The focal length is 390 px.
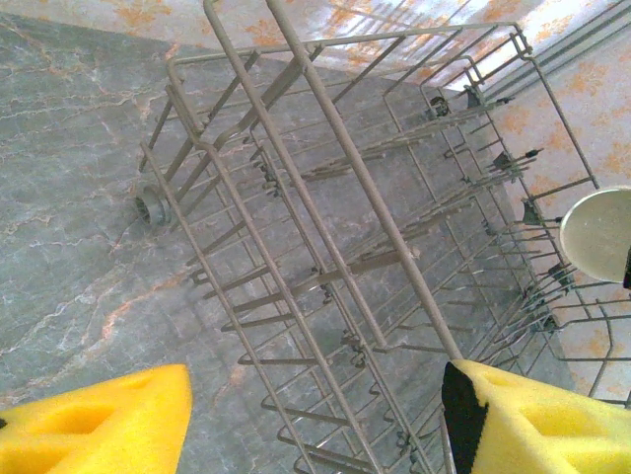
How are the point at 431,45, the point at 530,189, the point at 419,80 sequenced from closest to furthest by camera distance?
1. the point at 431,45
2. the point at 419,80
3. the point at 530,189

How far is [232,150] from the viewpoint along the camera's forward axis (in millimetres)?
406

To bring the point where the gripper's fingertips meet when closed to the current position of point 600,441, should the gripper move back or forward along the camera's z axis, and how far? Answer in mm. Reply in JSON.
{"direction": "back", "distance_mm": 35}

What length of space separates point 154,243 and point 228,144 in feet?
0.435

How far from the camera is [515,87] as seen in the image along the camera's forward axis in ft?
2.284

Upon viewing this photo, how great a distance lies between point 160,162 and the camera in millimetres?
360

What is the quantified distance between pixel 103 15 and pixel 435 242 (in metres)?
0.463

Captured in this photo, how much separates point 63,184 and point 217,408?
8.80 inches

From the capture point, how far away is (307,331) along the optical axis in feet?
0.678

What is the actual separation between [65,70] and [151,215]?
15.8cm

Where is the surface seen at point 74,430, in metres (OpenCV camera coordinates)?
(-0.045, 0.037, 0.073)

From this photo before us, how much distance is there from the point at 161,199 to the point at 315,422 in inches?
9.77

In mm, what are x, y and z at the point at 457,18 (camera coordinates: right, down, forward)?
(193, -287, 503)

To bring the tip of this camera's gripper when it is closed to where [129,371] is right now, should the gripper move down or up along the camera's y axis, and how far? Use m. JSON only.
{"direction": "down", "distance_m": 0.069}

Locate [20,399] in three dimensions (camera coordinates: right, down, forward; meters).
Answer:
(-0.196, 0.109, 0.259)

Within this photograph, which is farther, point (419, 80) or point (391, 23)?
point (419, 80)

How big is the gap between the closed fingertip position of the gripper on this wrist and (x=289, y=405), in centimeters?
29.5

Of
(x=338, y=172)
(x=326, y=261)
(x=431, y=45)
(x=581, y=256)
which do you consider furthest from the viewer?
(x=431, y=45)

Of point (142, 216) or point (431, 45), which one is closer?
point (142, 216)

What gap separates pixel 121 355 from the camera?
30.0cm

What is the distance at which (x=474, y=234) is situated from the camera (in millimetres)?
599

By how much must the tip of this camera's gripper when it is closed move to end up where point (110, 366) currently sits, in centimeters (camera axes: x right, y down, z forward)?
(-15.4, 6.3, 20.0)

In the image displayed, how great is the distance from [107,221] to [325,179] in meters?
0.243

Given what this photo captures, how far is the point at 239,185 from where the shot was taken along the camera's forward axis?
1.306 ft

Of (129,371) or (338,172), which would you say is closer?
(129,371)

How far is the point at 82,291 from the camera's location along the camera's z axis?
0.976 ft

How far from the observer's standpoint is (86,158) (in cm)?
32.6
